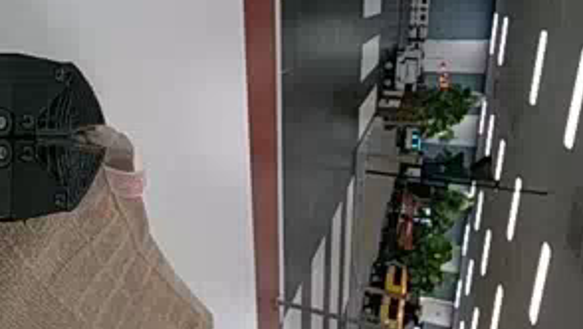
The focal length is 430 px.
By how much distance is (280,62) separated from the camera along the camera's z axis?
9.956 feet

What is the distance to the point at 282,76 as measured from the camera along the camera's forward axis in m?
3.151

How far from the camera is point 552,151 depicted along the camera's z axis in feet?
21.434

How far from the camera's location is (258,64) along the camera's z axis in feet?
8.762

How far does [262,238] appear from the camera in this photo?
10.185ft

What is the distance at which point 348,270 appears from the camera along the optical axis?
688.5 cm

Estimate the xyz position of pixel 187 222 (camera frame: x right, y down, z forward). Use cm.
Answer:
(-9.9, 5.5, 40.0)

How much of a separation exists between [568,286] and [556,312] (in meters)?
0.538

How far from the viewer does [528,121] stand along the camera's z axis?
26.638ft

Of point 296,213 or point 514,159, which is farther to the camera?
point 514,159

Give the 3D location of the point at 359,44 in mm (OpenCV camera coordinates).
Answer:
(955, -1711, 6141)

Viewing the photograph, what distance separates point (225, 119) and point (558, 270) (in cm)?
653.3

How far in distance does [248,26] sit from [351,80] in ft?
11.425

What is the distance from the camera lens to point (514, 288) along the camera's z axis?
8077 millimetres

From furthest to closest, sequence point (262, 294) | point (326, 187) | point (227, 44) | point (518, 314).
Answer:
1. point (518, 314)
2. point (326, 187)
3. point (262, 294)
4. point (227, 44)

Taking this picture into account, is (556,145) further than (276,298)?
Yes

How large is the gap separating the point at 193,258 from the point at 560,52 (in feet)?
24.691

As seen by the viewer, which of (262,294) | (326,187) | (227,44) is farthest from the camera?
(326,187)

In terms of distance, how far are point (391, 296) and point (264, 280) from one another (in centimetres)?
560.2

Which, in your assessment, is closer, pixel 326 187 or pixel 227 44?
pixel 227 44

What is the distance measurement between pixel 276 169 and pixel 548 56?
602.8cm

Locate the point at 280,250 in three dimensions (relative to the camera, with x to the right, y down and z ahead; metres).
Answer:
(-0.101, 0.695, 3.544)

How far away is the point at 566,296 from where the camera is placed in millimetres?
5515
